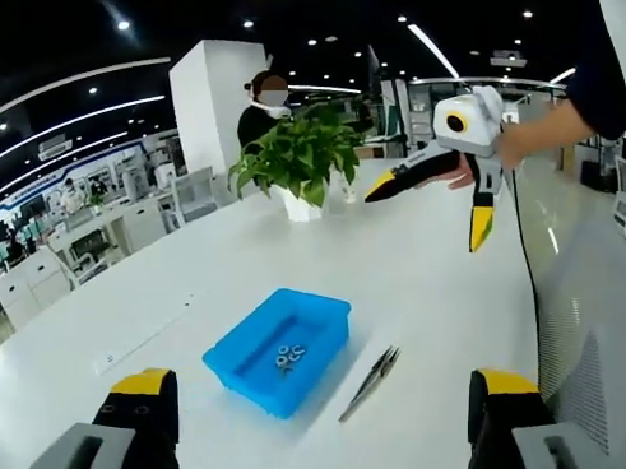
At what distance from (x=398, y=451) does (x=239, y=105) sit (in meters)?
3.665

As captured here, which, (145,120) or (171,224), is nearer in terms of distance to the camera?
(171,224)

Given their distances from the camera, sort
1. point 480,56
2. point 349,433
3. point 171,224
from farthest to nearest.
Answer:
point 480,56
point 171,224
point 349,433

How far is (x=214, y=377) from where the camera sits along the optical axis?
0.306m

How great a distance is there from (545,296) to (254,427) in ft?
1.485

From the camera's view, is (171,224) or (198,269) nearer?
(198,269)

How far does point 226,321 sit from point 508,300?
0.463 metres

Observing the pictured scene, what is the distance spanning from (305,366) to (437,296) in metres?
0.247

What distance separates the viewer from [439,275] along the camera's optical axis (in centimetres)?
43.5

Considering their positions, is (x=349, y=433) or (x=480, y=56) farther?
(x=480, y=56)

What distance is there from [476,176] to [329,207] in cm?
66.1

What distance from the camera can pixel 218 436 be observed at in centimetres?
22.0

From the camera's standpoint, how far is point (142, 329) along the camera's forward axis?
0.423 meters

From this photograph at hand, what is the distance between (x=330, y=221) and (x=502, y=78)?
6006 millimetres

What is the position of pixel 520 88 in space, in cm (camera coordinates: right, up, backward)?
(425.1, 316.1, -371.8)

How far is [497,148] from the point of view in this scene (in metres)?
0.260

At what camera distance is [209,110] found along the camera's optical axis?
9.583ft

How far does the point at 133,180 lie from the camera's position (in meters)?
2.737

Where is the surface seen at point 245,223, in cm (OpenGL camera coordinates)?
(-23.5, 3.9, -91.8)

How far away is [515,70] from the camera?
3.574 metres

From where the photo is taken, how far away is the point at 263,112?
5.084 ft

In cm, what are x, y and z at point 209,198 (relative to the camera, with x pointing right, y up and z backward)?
(-107.1, 38.8, -264.1)

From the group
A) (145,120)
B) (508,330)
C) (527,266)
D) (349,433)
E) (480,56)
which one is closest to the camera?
(349,433)
